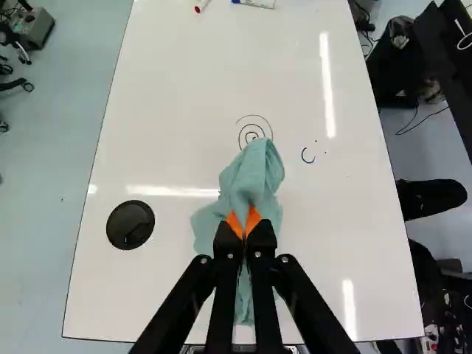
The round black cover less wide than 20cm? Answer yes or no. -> yes
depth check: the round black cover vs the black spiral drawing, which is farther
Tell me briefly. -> Looks like the black spiral drawing.
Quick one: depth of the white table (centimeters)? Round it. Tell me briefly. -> The camera is 39cm from the white table.
